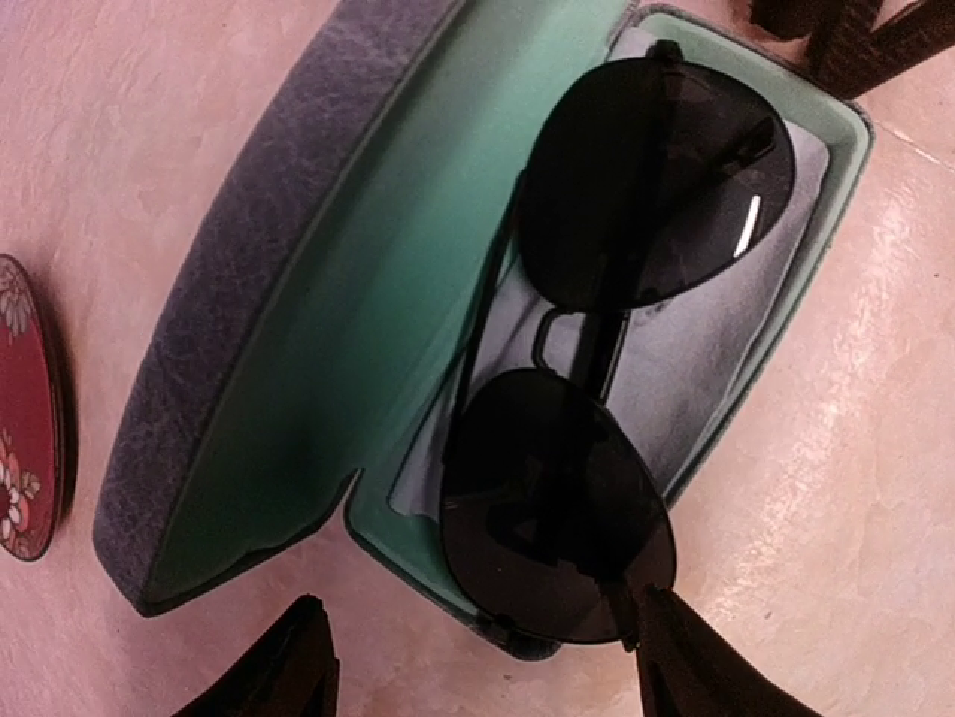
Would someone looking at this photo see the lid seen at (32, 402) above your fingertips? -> yes
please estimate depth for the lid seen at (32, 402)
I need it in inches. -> 7.7in
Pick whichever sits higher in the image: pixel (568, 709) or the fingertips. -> the fingertips
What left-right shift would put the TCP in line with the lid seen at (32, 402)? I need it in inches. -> left: 8.7in
